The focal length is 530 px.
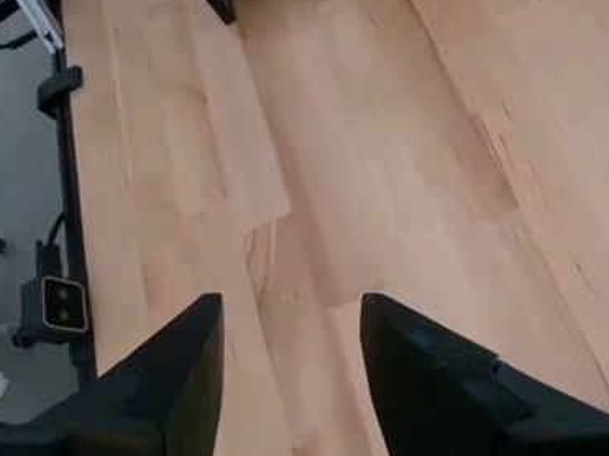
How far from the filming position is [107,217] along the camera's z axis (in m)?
0.465

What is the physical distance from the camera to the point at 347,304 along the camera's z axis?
36.3 centimetres

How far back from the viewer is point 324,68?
16.94 inches

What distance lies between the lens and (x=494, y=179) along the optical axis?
14.00 inches

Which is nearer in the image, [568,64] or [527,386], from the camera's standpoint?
[527,386]

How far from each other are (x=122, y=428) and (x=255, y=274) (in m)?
0.341

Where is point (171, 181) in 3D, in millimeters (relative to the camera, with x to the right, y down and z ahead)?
(-116, -40, 452)

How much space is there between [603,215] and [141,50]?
1.386 feet

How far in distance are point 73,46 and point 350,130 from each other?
0.355m

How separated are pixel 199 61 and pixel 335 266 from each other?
24.2 centimetres

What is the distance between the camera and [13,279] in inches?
63.49

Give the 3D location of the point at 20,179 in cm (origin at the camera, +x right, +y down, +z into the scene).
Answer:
(-98.8, -16.8, 175.5)

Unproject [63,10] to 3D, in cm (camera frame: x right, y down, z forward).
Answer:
(-28.2, -25.5, 59.2)

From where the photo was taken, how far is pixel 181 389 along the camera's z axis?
0.214 ft

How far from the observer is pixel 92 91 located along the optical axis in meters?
0.527

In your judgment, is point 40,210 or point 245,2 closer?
point 245,2

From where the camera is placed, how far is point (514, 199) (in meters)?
0.347

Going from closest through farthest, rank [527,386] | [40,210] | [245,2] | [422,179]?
[527,386]
[422,179]
[245,2]
[40,210]

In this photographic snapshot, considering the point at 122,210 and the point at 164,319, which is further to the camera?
the point at 122,210

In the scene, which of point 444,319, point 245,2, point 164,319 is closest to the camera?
point 444,319

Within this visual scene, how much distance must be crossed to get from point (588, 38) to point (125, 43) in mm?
410

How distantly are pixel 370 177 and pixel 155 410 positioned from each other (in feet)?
1.107

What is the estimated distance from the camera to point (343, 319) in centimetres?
36.1
